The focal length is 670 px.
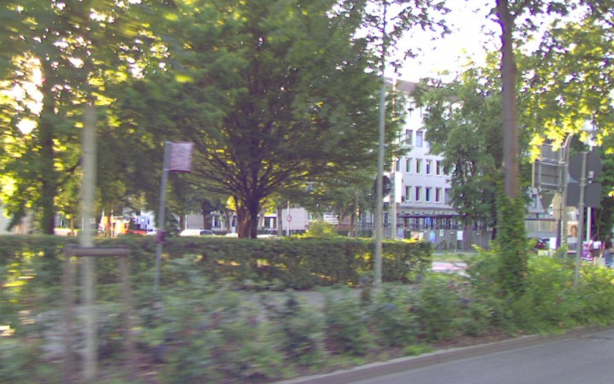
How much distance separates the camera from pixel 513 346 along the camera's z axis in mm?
10151

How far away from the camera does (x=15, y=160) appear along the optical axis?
12134 mm

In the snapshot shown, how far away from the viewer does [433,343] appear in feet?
29.9

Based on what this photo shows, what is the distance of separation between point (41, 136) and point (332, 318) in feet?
29.4

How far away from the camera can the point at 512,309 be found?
1144cm

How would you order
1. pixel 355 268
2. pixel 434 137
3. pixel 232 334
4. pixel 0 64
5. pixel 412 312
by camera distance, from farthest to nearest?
1. pixel 434 137
2. pixel 355 268
3. pixel 412 312
4. pixel 232 334
5. pixel 0 64

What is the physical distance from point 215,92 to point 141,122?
2.69 m

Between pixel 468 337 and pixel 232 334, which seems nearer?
pixel 232 334

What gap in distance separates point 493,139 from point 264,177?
203 ft

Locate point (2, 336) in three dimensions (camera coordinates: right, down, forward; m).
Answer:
(-3.00, 1.37, 6.23)

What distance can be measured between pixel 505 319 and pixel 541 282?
1.45 metres

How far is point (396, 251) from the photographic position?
784 inches

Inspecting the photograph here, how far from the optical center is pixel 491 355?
913 centimetres

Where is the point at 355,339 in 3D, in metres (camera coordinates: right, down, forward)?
(0.56, 1.71, 8.28)

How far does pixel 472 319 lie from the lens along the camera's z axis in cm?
1022

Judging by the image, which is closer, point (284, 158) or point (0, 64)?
point (0, 64)

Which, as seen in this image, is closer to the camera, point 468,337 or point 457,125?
point 468,337

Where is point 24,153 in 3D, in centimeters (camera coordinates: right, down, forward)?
(-539, -73, 1226)

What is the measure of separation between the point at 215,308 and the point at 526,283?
6.40 meters

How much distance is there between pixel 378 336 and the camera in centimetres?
921

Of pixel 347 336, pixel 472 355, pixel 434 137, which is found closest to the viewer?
pixel 347 336

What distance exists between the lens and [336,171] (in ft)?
66.9

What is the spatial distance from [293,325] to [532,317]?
4.20 m
